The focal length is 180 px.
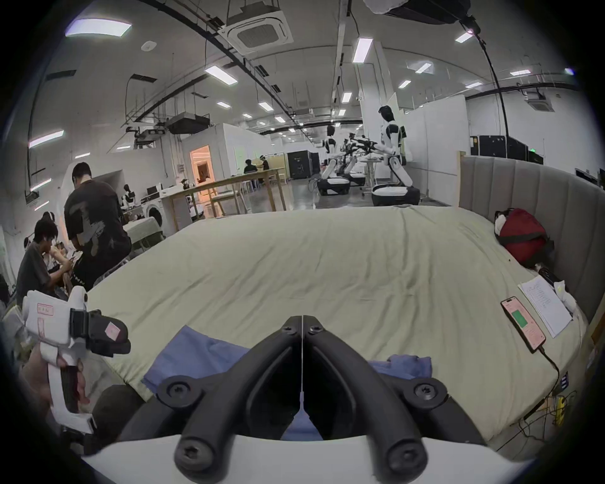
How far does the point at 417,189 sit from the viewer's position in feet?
6.996

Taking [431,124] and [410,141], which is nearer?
[431,124]

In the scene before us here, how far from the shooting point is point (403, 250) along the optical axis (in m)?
0.521

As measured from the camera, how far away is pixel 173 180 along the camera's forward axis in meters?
5.997

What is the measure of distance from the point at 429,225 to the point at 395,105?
10.645 feet

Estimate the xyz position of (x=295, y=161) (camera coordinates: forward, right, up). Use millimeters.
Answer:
(7661, -316, 3695)

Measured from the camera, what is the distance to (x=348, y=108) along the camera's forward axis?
6.419 m

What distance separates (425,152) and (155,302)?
149.58 inches

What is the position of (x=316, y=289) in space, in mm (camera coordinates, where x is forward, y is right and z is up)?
(417, 33, -112)

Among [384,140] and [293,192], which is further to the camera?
[293,192]

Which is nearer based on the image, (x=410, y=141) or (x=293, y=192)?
(x=410, y=141)

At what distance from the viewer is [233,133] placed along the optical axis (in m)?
6.235

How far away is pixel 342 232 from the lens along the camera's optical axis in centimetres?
71.8

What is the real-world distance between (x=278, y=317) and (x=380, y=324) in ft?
0.662

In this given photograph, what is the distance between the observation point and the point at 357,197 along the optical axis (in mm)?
3384

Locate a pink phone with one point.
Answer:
(523, 323)

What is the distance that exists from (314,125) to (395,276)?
8.594 meters

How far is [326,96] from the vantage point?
6445 millimetres
